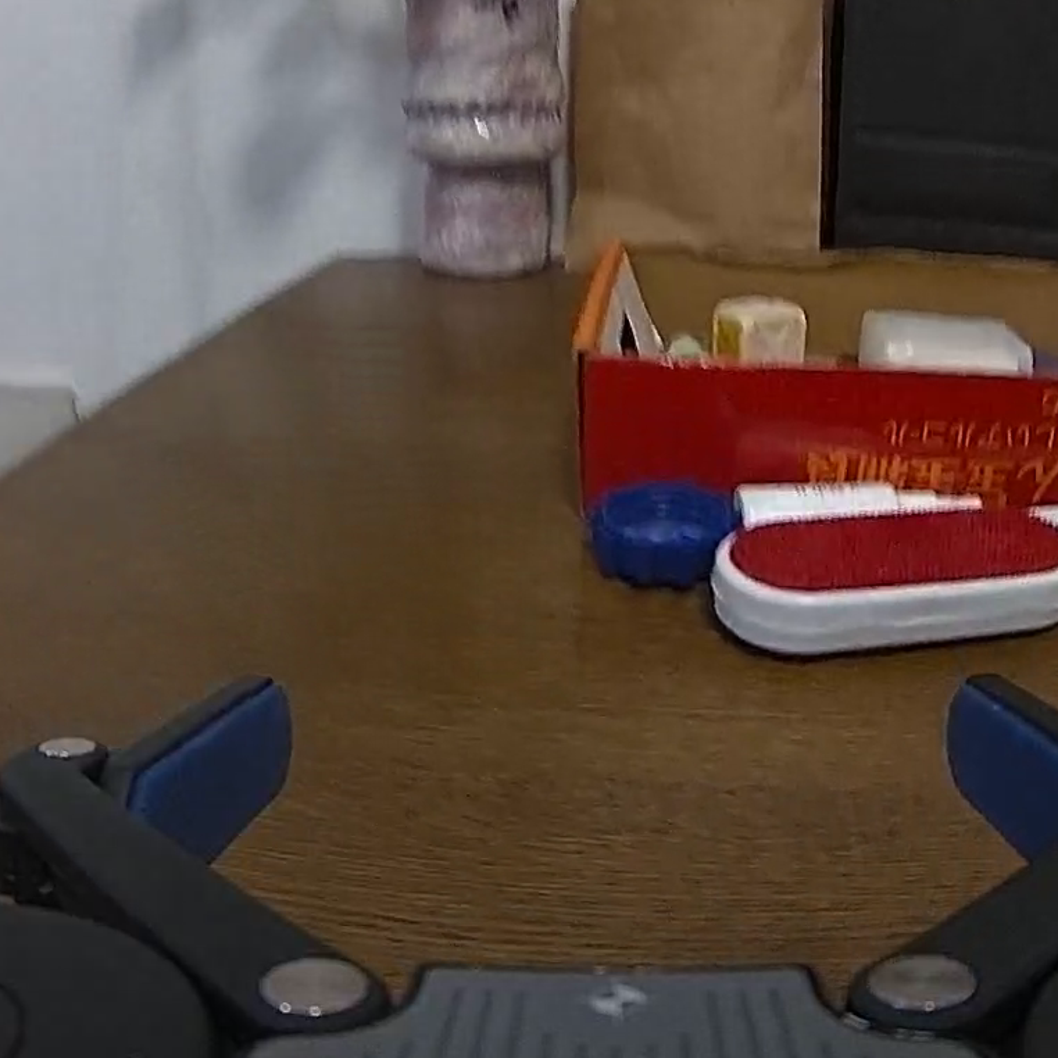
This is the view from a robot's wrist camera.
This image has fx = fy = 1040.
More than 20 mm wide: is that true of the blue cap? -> yes
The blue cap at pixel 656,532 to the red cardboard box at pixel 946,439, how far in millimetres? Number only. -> 123
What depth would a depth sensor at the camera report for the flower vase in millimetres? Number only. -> 777
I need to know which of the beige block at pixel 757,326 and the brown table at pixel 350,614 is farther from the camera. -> beige block
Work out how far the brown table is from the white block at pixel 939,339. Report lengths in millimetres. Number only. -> 339
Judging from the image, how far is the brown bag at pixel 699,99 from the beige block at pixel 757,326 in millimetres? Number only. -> 319
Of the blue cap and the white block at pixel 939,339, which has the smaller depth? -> blue cap
